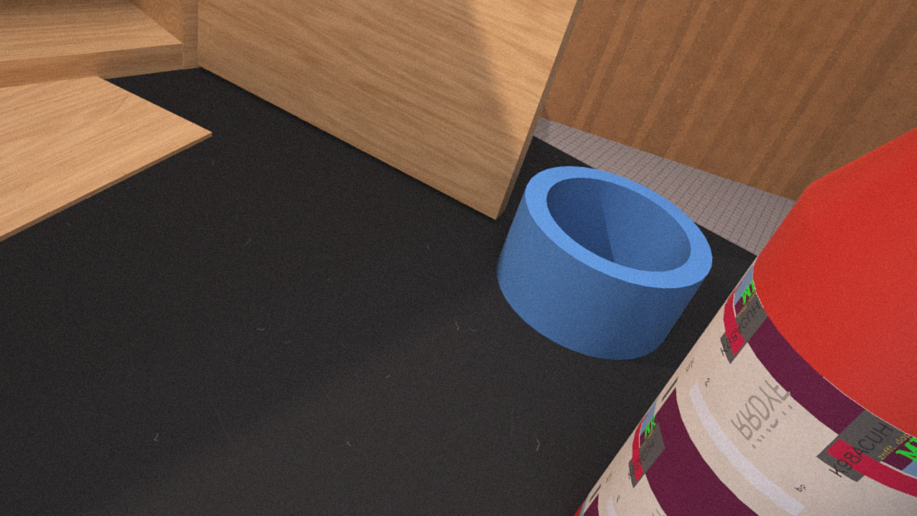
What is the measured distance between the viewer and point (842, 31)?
2394mm

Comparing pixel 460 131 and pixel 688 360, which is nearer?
pixel 688 360

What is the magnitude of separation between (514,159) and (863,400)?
24.4cm

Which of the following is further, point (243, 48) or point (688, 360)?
point (243, 48)

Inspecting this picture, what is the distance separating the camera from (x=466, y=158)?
364 mm

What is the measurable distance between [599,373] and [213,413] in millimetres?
171

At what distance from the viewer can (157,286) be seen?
272mm

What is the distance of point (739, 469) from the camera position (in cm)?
15.1

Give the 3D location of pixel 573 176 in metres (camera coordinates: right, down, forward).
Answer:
(0.062, -0.044, 0.344)

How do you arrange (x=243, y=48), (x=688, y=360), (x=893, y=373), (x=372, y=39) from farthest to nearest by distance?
(x=243, y=48) → (x=372, y=39) → (x=688, y=360) → (x=893, y=373)

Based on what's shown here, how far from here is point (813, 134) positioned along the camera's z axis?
2633mm

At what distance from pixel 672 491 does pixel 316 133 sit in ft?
1.011

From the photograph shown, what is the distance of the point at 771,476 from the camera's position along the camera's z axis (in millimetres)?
145

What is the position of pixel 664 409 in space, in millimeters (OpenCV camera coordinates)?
(58, 42, 180)

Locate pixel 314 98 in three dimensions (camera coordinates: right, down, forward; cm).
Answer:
(-8.9, -9.8, 39.4)

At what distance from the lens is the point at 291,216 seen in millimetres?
332

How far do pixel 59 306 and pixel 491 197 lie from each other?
0.715 feet

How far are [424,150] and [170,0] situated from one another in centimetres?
19.1

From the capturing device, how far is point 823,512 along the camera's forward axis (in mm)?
141

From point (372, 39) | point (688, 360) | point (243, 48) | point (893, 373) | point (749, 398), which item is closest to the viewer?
point (893, 373)

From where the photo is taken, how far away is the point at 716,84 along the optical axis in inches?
101.76

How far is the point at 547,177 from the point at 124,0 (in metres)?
0.321

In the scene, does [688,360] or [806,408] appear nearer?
[806,408]
